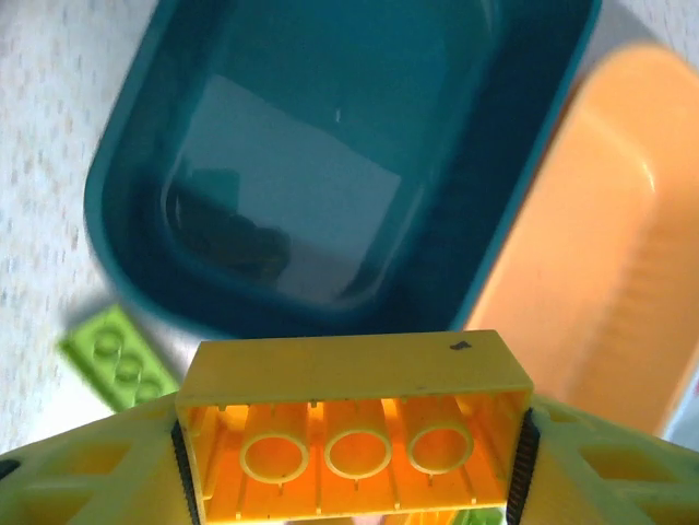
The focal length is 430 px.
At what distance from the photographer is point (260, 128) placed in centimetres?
21.7

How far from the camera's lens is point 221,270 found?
22.1cm

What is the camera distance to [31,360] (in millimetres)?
202

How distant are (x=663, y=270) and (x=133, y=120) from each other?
1.090 ft

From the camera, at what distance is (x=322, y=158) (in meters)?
0.229

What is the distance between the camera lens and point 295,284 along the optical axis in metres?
0.235

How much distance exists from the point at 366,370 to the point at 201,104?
0.576ft

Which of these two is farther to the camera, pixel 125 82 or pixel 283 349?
pixel 125 82

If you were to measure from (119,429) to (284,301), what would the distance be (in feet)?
0.522

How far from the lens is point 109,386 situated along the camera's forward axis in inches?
8.14

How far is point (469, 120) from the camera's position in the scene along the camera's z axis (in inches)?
9.73

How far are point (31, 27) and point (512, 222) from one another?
0.231 metres

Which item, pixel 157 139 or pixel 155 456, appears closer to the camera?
pixel 155 456

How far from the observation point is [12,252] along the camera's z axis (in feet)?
0.635

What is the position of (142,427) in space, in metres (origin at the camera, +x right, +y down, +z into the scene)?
(-0.036, 0.029, 0.073)

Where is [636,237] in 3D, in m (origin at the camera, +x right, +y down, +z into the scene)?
(0.209, -0.017, 0.307)

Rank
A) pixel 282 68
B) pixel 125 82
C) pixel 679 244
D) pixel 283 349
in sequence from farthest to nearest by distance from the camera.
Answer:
pixel 679 244
pixel 282 68
pixel 125 82
pixel 283 349

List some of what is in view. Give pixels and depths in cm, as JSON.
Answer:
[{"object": "dark teal container", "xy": [329, 164], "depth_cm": 23.1}, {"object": "yellow lego", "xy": [350, 420], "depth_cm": 7.8}, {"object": "orange container", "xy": [595, 284], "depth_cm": 30.4}]
